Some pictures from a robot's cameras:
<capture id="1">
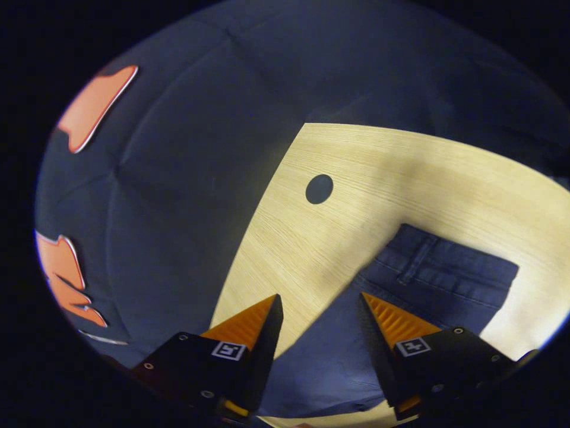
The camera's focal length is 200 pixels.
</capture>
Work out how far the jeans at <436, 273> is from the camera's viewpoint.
0.146 metres

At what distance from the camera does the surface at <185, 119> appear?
0.251 metres

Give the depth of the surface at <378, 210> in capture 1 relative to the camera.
0.236 metres

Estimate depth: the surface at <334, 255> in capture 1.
0.263 metres

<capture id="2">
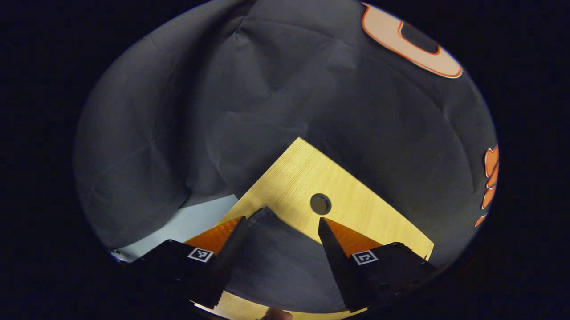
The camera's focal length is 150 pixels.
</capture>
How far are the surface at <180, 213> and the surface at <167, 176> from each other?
0.574 metres

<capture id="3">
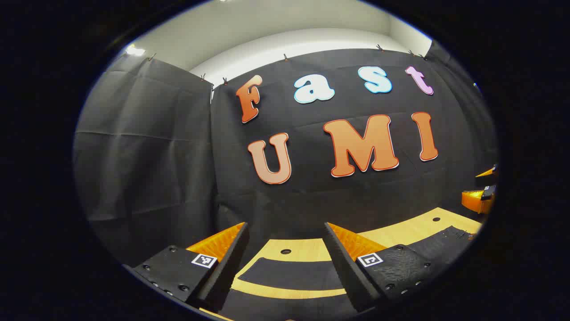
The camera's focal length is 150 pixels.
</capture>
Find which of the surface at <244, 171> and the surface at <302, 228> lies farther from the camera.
The surface at <244, 171>

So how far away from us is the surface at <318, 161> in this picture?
0.697 metres

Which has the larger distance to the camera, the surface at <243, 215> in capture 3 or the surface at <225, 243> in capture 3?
The surface at <243, 215> in capture 3

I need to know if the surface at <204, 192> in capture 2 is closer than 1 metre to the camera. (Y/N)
Y

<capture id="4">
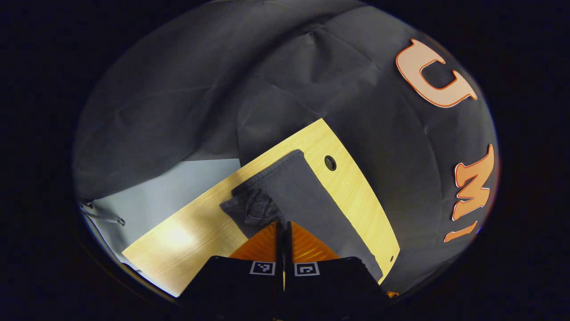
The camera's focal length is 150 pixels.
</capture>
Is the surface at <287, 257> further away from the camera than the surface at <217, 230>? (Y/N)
N

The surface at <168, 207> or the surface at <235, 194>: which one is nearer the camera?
The surface at <235, 194>

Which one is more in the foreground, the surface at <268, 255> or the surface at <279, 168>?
The surface at <268, 255>

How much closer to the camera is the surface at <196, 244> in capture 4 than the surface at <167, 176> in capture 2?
0.265 metres

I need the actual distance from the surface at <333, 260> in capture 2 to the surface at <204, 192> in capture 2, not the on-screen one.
0.842 metres

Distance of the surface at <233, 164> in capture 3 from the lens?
0.866 metres

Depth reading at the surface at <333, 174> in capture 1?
0.313 metres

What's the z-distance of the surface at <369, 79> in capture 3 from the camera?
0.594 metres

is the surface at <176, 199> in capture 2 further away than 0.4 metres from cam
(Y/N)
Y

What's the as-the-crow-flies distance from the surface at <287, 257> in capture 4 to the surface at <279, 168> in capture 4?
0.261 metres

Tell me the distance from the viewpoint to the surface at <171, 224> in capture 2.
0.704 metres

